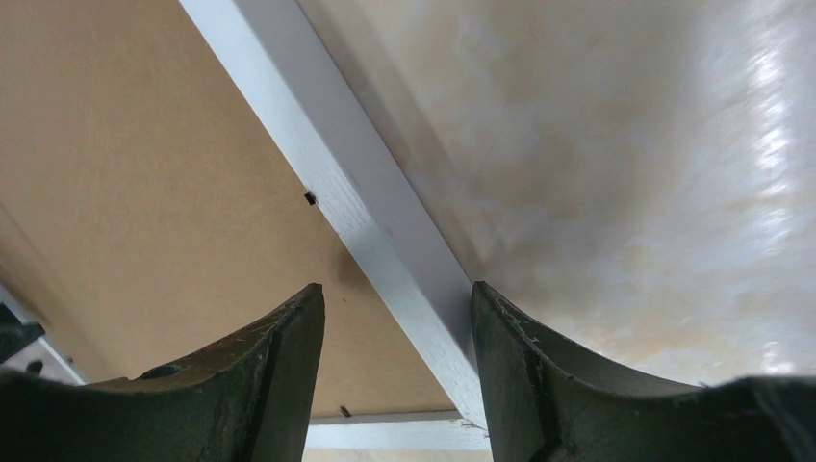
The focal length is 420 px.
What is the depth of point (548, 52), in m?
0.108
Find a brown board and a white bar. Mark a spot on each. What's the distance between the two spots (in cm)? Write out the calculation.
Brown board: pixel (165, 235), depth ≈ 23.0 cm
White bar: pixel (259, 34), depth ≈ 12.8 cm
Gap across the image ≈ 10.9 cm
Depth gap = 23.0 − 12.8 = 10.2 cm
Straight-line distance = √(gap across the image² + depth gap²) = √(10.9² + 10.2²) = 14.9 cm
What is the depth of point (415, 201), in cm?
14.7
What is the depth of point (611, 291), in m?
0.132
